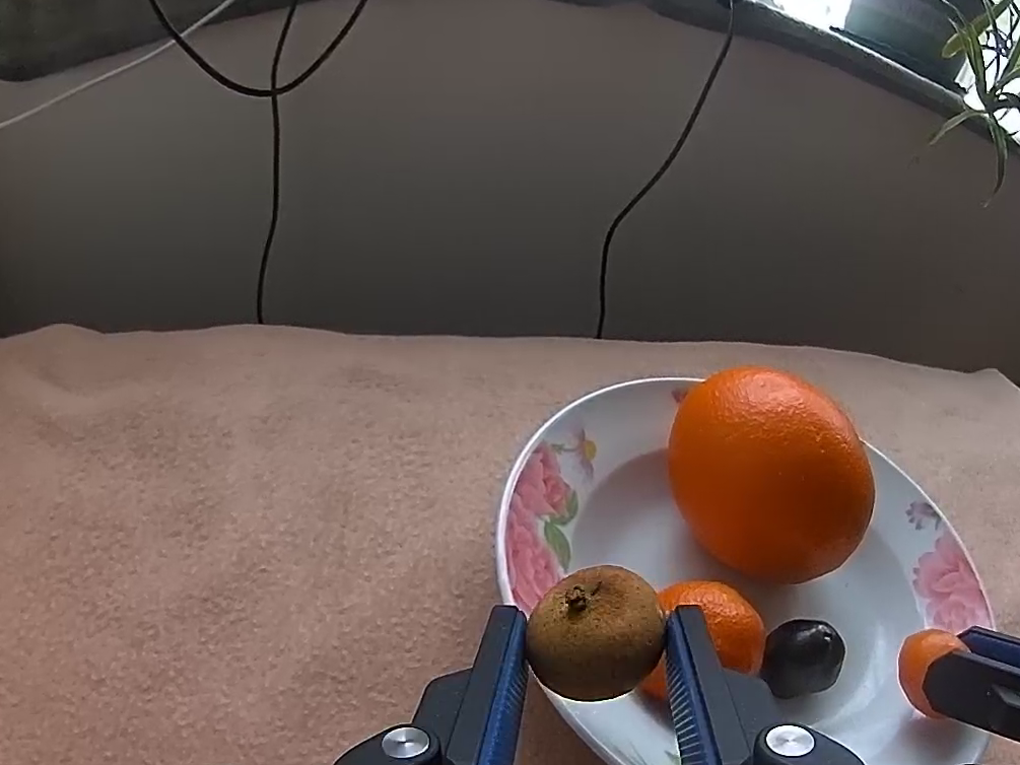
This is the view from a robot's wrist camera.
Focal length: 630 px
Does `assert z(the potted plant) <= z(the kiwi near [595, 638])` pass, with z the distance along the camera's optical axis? no
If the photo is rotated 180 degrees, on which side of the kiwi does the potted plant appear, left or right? left
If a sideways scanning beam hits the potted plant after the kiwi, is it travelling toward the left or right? right
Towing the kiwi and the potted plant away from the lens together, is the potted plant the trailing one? no
